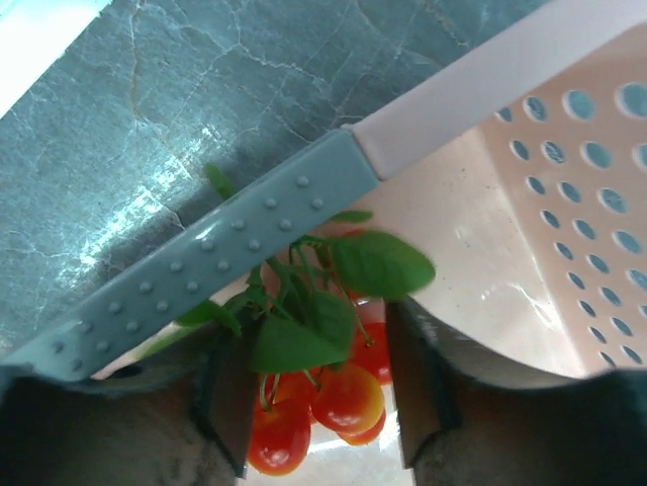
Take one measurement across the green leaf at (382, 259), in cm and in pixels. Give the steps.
Physical span ≈ 2.1 cm
Endpoints: (382, 232), (382, 297)
Span in pixels = 297 - 232 = 65 px
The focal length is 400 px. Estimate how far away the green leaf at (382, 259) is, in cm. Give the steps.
Depth = focal length * physical span / span in pixels = 400 * 2.1 / 65 = 12.9 cm
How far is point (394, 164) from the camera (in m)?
0.080
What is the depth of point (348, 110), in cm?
14.1
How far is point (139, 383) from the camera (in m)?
0.067
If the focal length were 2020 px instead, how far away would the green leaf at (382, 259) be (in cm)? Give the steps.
Depth = focal length * physical span / span in pixels = 2020 * 2.1 / 65 = 65.3 cm
